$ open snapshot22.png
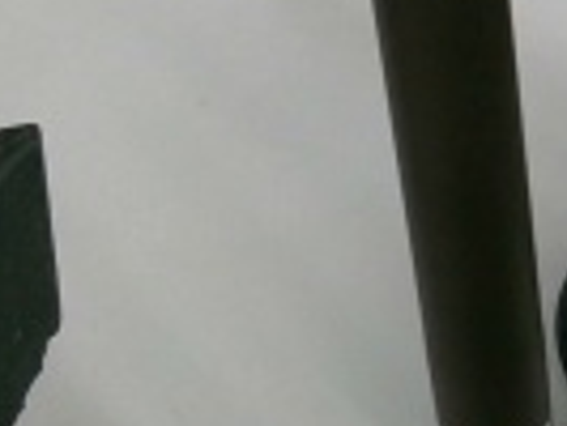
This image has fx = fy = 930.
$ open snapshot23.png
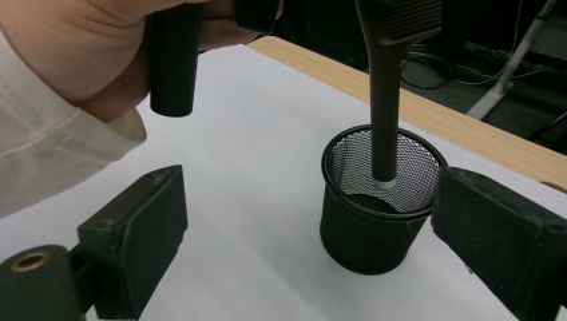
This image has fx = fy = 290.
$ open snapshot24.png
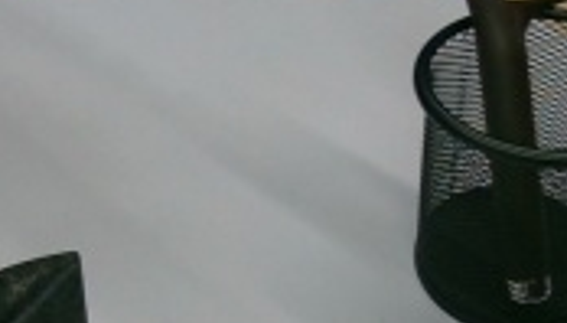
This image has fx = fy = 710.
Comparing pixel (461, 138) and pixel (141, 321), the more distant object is pixel (141, 321).
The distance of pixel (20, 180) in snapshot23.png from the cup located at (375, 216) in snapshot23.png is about 18.4 cm.
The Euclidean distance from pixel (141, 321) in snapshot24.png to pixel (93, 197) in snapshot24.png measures 8.4 cm.
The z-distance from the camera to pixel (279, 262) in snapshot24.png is 31.4 cm.
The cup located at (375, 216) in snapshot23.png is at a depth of 18.2 cm.
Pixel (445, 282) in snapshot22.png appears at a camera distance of 13.3 cm.
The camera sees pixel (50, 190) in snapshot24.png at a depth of 36.3 cm.
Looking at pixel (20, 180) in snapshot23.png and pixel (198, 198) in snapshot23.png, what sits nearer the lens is pixel (20, 180) in snapshot23.png.
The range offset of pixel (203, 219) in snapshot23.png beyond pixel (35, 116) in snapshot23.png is 18.3 cm.
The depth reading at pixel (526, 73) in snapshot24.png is 25.8 cm.
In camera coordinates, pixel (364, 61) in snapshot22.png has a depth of 33.2 cm.
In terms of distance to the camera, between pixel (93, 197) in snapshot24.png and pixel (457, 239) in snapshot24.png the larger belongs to pixel (93, 197) in snapshot24.png.
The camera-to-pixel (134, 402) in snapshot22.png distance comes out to 26.7 cm.
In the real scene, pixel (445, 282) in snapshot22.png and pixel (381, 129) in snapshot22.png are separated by 18.5 cm, point to point.
